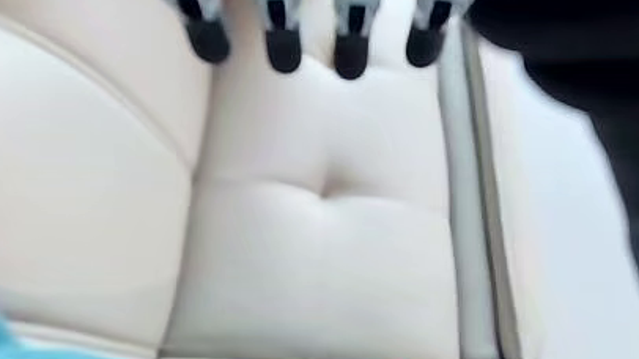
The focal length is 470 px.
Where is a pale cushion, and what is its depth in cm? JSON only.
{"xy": [318, 260], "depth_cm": 54.0}
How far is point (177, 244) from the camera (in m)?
0.511
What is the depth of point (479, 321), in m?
0.587
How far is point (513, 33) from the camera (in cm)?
8.8
